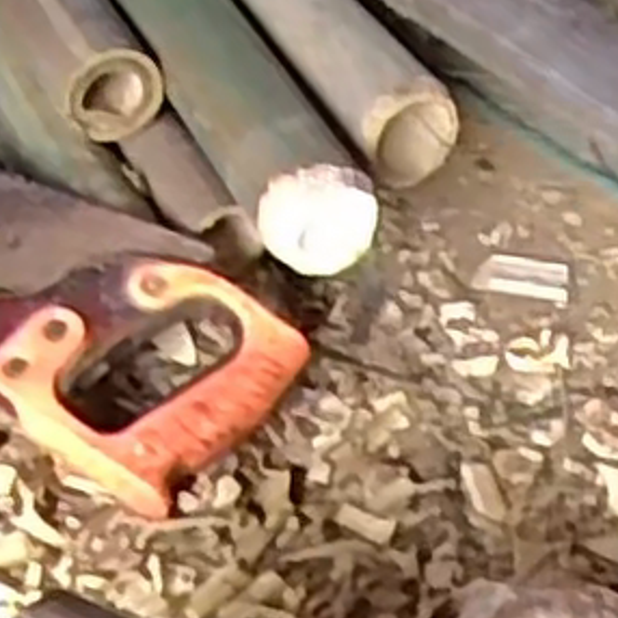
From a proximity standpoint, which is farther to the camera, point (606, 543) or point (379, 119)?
point (379, 119)

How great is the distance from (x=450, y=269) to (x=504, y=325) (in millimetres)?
51

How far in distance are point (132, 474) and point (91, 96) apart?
0.23 metres

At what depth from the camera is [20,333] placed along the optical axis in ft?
2.13

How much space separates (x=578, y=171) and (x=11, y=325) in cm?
37.1

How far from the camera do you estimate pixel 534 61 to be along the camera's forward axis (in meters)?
0.77

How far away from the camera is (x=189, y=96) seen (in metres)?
0.74

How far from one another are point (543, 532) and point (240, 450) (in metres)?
0.14

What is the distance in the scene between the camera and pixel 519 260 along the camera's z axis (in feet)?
2.58

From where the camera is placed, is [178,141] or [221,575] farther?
[178,141]

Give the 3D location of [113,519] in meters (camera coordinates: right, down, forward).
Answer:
(-0.086, 0.092, 0.635)

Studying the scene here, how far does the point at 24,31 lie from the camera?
30.81 inches

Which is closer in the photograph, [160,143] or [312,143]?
[312,143]

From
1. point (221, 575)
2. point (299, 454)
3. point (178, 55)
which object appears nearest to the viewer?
point (221, 575)

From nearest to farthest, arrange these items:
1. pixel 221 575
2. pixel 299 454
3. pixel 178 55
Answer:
pixel 221 575 < pixel 299 454 < pixel 178 55

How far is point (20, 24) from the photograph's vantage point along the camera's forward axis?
31.01 inches

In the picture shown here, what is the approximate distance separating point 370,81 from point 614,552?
26.0 cm

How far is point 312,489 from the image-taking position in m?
0.66

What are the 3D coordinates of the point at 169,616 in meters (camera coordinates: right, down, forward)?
(-0.057, 0.125, 0.595)

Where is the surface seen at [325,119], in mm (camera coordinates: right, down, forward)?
(8, -97, 729)

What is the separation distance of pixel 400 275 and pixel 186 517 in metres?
0.21

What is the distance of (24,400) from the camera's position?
0.63m

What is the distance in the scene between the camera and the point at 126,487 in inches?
24.81
